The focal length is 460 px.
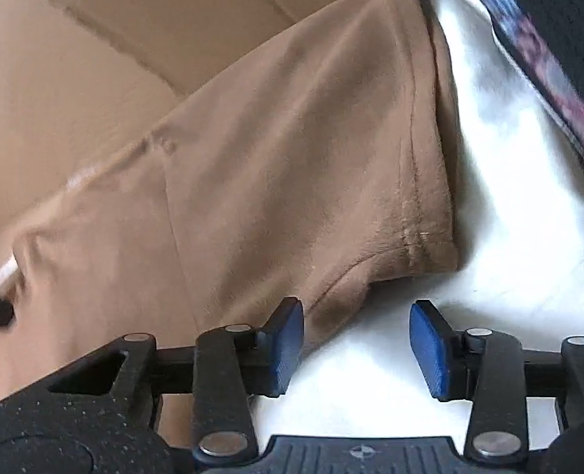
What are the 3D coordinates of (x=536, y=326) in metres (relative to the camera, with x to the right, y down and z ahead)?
(0.082, 0.032, 0.141)

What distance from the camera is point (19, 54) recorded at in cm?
36.1

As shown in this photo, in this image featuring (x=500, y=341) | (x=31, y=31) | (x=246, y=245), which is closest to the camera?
(x=500, y=341)

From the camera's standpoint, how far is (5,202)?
0.576m

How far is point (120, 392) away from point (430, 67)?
0.201m

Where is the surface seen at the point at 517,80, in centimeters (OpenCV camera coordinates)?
(9.9, -6.9, 18.1)

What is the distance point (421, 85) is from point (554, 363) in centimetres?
16.4

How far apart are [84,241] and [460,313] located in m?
0.312

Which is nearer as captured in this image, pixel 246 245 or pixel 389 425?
pixel 389 425

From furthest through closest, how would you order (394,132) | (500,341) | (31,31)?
(31,31), (394,132), (500,341)

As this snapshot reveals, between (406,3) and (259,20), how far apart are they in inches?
5.27

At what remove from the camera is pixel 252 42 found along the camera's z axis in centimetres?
34.8

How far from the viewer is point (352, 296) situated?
17.6 cm

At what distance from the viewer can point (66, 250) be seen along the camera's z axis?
0.374 meters

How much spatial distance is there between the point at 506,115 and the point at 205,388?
16.8 cm

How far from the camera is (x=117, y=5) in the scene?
1.032 feet

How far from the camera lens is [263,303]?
0.224m

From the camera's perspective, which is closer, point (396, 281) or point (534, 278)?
point (534, 278)

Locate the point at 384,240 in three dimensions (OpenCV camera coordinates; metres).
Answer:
(0.037, 0.001, 0.184)

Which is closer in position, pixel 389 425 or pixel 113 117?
pixel 389 425

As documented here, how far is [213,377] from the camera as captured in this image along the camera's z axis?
79mm

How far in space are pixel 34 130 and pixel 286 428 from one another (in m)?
0.435

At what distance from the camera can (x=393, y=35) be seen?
9.31 inches
